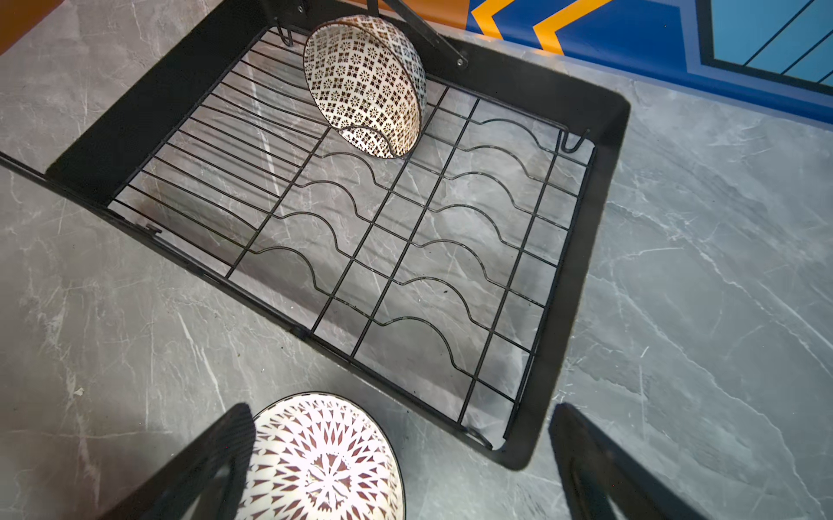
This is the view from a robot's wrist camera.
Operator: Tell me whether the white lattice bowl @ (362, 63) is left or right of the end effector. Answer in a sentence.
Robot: To center on the white lattice bowl @ (362, 63), the arm must translate left.
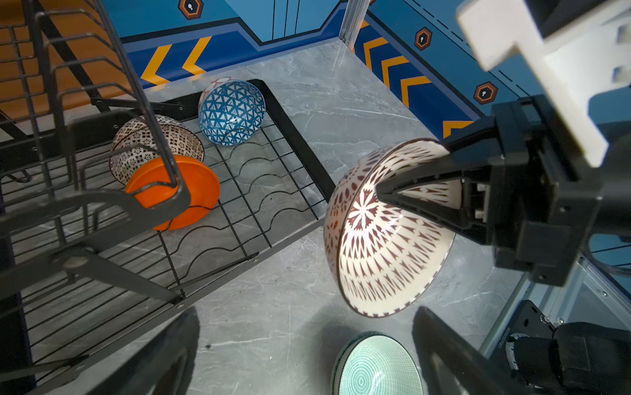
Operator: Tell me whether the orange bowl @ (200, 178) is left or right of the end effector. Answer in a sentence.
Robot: To center on the orange bowl @ (200, 178), the arm must translate left.
